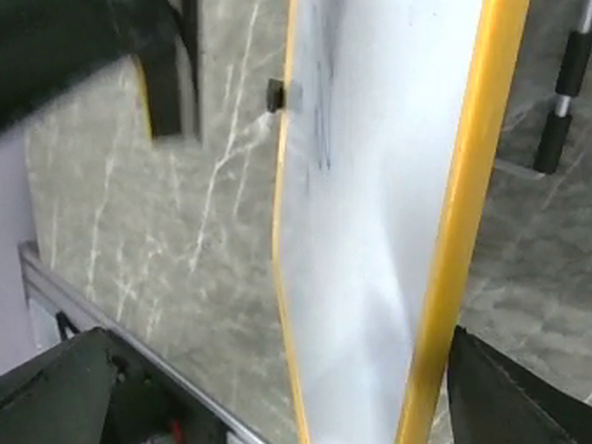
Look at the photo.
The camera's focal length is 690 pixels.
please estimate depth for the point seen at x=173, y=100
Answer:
222 mm.
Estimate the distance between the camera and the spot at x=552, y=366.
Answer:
339 mm.
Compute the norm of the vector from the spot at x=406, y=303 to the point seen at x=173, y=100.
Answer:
112 mm.
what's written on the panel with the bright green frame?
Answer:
the frame is yellow, not green, and there's no readable writing
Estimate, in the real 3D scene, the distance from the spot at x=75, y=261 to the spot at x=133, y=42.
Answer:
563 mm.
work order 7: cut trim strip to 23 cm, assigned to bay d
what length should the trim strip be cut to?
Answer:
the trim strip should be cut to 23 cm.
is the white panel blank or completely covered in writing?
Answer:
mostly blank, with a few dark marks
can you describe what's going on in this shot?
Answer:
a white panel with a yellow edge sits over a grey, marble-look surface, with dark gripper fingers showing in the bottom corners. a blurry black object hangs in the upper left, and a rod with black sleeves is on the right. there's also some dark clutter past the surface's edge at the lower left.
